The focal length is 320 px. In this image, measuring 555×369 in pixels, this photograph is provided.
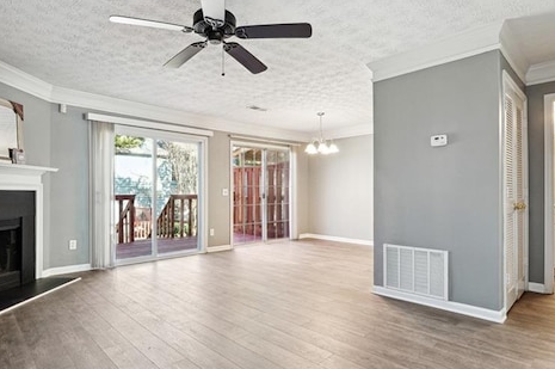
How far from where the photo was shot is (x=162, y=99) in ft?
16.6

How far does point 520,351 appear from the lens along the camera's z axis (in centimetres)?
242

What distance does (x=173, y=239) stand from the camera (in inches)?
245

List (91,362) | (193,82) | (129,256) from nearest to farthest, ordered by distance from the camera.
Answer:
(91,362)
(193,82)
(129,256)

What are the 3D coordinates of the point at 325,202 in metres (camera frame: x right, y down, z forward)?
(1.18, 0.46, 8.19)

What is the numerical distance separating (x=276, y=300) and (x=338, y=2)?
2.86 metres

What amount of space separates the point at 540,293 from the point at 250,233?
5.22m

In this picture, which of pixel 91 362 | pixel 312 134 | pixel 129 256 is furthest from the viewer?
pixel 312 134

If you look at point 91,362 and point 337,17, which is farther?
point 337,17

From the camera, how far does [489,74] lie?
307 cm

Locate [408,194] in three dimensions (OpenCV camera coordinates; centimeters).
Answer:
(141, 11, 355)

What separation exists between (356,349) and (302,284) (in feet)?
5.59

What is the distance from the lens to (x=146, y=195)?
543cm

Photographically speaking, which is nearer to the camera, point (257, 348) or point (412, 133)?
point (257, 348)

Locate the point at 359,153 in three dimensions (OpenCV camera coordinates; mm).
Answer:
(1871, -699, 7535)

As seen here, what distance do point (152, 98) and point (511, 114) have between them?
4656mm

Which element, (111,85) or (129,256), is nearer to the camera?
(111,85)

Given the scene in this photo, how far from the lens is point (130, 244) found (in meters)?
5.68

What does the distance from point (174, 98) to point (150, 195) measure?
1683mm

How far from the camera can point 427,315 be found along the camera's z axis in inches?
121

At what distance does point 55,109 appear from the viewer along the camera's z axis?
4.53 meters

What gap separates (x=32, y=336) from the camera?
254cm

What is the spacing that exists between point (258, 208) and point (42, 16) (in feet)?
18.4
